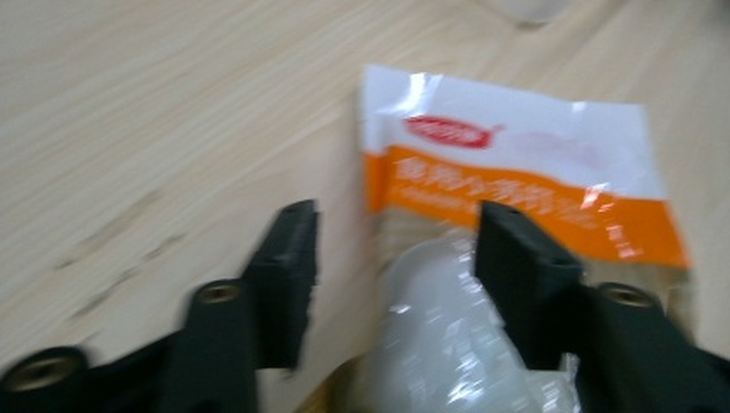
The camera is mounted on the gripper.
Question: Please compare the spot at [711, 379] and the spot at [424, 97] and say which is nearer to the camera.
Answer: the spot at [711, 379]

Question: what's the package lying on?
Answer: a light wood-look surface

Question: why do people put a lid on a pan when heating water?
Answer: It traps heat so the water boils faster.

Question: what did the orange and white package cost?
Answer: can't tell from the photo

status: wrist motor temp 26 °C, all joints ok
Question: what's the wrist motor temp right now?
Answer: The wrist motor is at 26 °C.

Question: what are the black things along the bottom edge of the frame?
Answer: the gripper's fingers

